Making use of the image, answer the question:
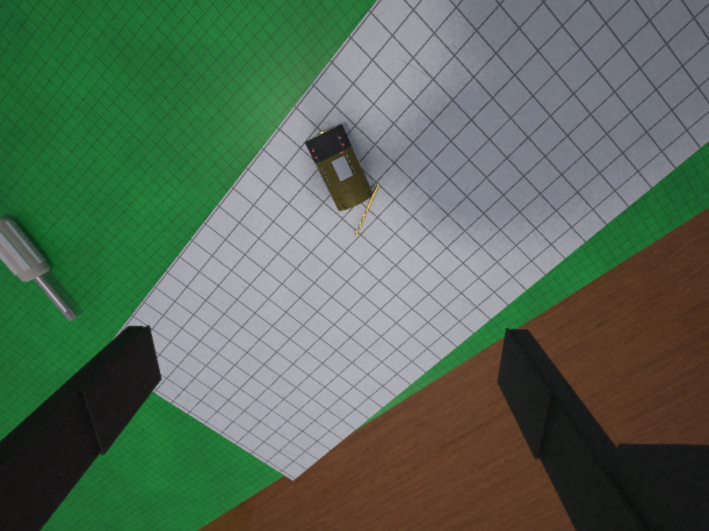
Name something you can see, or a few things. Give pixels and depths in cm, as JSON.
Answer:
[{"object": "battery", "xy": [339, 167], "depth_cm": 29.9}, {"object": "screwdriver", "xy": [24, 260], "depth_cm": 35.6}]

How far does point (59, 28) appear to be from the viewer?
11.85 inches

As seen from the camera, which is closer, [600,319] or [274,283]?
[274,283]

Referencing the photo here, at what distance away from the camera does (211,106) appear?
0.318m

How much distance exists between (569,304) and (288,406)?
1171 millimetres

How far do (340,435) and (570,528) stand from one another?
1.881 m

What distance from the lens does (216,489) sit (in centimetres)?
49.6

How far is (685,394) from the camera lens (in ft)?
4.646

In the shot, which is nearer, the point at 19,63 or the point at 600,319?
the point at 19,63

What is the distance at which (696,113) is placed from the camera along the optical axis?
0.992ft

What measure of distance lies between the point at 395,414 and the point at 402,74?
1417 mm

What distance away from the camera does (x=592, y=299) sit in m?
1.282

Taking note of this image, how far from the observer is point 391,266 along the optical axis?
0.365m

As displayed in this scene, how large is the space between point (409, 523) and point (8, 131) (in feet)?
6.519

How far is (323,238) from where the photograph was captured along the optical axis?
0.357 meters

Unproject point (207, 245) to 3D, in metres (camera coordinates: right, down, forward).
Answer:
(-0.139, -0.019, 0.365)

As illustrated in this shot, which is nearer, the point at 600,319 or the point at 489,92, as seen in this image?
the point at 489,92

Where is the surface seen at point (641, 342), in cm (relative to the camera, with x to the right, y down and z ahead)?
(100.2, 27.0, 133.8)
